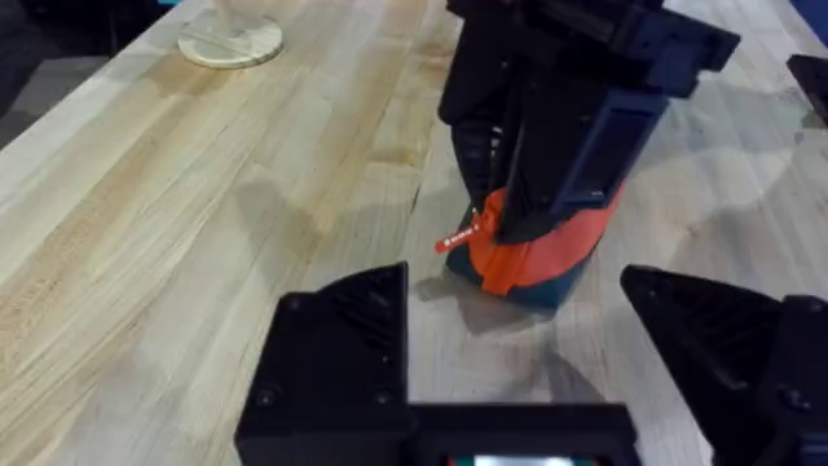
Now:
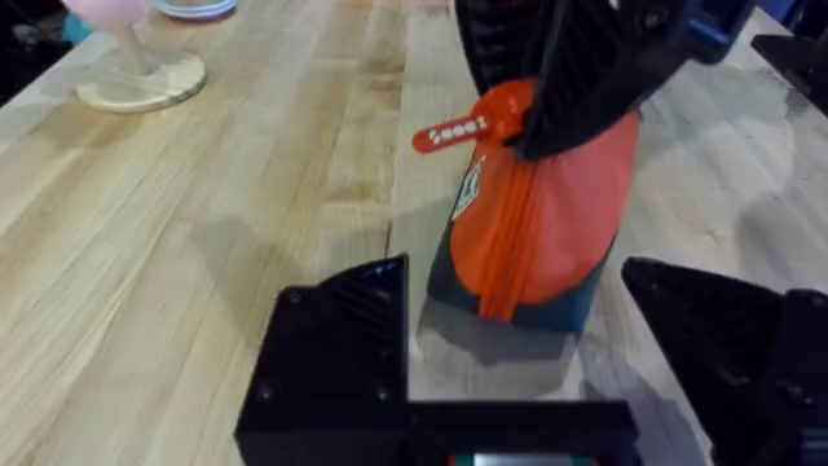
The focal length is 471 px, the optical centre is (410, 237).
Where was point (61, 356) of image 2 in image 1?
[166, 248]
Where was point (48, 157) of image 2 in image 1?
[155, 98]
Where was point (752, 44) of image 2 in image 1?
[787, 63]
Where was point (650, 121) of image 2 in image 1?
[665, 124]
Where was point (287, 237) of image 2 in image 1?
[337, 185]
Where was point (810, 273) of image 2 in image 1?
[768, 270]
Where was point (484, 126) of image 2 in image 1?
moved
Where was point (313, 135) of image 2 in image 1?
[367, 104]
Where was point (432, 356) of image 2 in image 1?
[437, 288]
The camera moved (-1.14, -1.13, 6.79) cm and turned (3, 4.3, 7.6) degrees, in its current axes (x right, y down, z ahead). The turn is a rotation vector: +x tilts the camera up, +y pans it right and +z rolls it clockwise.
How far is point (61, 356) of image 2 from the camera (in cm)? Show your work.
In image 1: (166, 248)
Lens distortion: small
With the camera's turn undone = (166, 248) rotated by (-3, -4.3, -7.6) degrees = (124, 310)
Shift in x = 124 − 61 = 63 px
Pixels from centre = 124 − 410 = -286 px
Depth = (focal length × move right − pixels from centre × move ahead) ÷ shift = (471 × (-1.14) − (-286) × 6.79) ÷ 63 = (-536.94 − (-1941.94)) ÷ 63 = 1405 ÷ 63 = 22.3 cm
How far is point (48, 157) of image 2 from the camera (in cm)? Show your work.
In image 1: (155, 98)
Lens distortion: small
With the camera's turn undone = (155, 98) rotated by (-3, -4.3, -7.6) degrees = (96, 157)
Shift in x = 96 − 48 = 48 px
Pixels from centre = 96 − 410 = -314 px
Depth = (focal length × move right − pixels from centre × move ahead) ÷ shift = (471 × (-1.14) − (-314) × 6.79) ÷ 48 = (-536.94 − (-2132.06)) ÷ 48 = 1595.12 ÷ 48 = 33.2 cm
